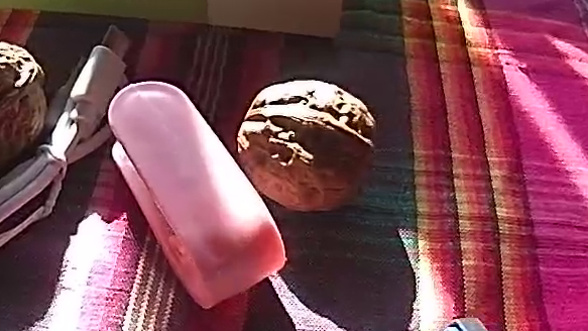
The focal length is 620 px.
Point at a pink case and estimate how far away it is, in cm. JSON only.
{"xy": [213, 227], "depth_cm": 11.4}
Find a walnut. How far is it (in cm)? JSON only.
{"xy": [303, 135], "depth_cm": 12.8}
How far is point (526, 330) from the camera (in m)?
0.119
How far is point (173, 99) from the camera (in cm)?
12.9
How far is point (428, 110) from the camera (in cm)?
16.0
